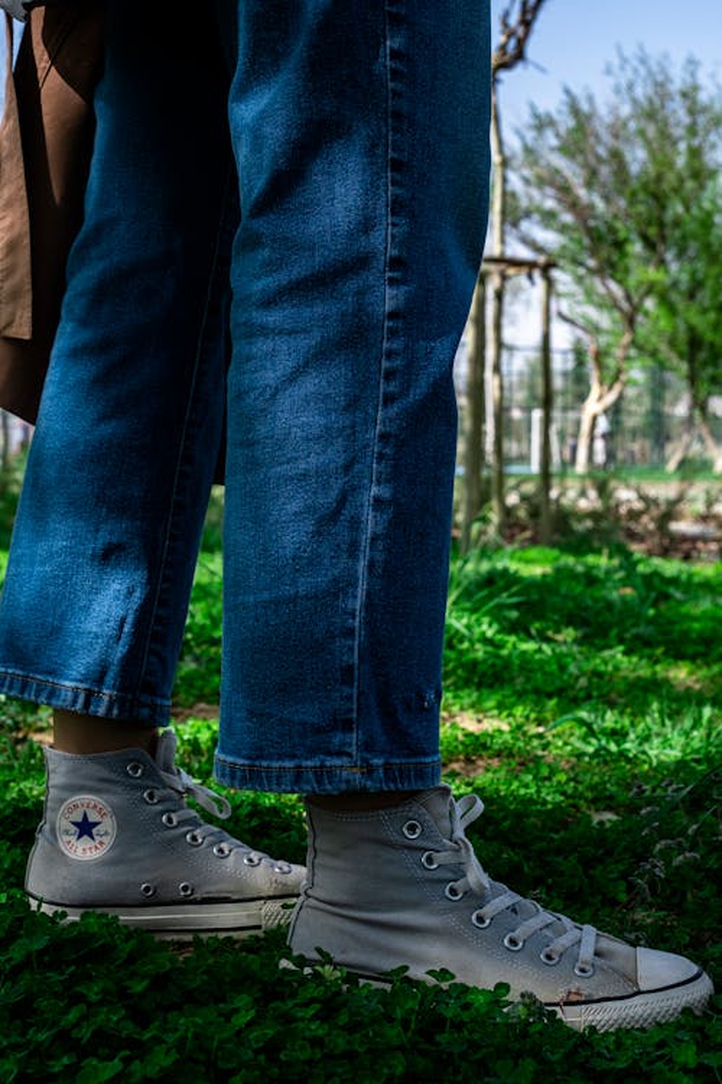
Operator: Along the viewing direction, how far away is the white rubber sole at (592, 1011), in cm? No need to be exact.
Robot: 119 cm.
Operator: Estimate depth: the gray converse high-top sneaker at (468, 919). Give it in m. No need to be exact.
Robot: 1.21 m.
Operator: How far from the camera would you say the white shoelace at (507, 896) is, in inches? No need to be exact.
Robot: 49 in.
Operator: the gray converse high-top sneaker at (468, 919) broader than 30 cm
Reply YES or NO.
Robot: NO.
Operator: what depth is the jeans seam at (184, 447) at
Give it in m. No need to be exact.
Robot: 1.37 m.
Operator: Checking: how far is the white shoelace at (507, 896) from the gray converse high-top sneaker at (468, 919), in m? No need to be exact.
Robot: 0.04 m.
